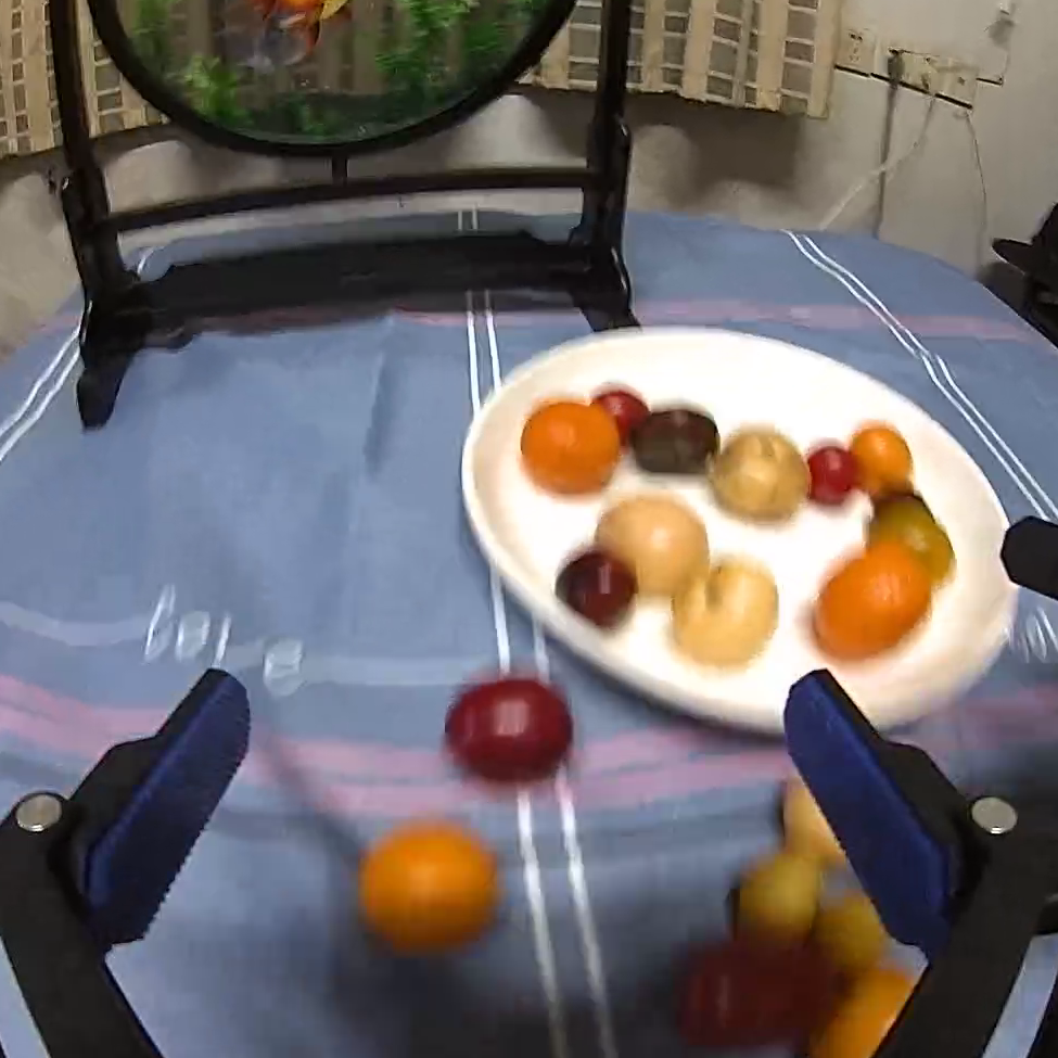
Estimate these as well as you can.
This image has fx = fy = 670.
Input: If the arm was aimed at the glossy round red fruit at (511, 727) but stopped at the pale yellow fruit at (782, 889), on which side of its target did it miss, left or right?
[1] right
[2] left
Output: 1
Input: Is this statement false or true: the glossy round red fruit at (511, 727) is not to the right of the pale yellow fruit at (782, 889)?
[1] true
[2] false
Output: 1
